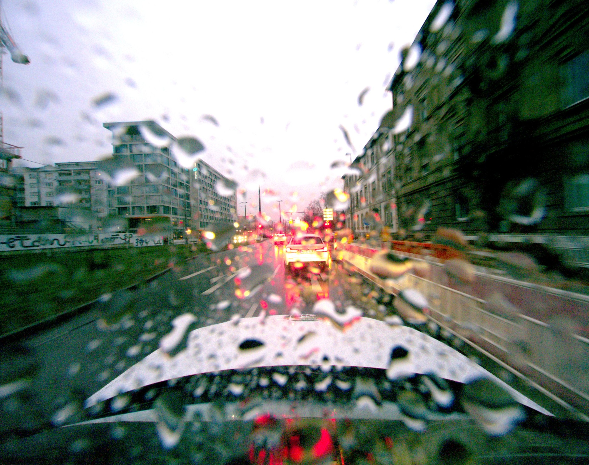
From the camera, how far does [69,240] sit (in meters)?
34.8

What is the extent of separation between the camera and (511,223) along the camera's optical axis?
415 inches

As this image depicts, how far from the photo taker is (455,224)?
43.9ft

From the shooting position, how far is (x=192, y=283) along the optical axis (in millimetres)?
6702

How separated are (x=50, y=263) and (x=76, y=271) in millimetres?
9826

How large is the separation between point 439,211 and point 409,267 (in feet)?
42.9

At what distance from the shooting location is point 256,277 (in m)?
7.59

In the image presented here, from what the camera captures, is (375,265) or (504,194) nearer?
(375,265)

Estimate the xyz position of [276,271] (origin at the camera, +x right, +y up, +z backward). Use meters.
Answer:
(-0.81, -1.46, -8.04)

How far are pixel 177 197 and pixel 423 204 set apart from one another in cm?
7692

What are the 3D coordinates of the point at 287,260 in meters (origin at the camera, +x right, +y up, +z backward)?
(-0.41, -1.05, -8.09)

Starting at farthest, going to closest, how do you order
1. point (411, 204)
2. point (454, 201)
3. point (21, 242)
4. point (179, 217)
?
point (179, 217), point (21, 242), point (411, 204), point (454, 201)

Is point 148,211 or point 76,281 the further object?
point 148,211

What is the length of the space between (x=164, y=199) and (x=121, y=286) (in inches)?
2808

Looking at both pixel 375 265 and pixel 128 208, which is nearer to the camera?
pixel 375 265

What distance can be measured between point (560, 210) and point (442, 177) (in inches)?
269

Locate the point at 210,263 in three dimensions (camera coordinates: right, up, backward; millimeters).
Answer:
(-4549, -1625, -11428)

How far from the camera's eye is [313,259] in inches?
318

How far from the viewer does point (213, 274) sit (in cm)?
812

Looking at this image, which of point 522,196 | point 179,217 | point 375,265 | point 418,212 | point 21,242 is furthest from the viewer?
point 179,217

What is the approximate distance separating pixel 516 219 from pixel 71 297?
16529mm

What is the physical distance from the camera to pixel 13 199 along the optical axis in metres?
35.2

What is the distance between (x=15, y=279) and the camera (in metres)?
9.40
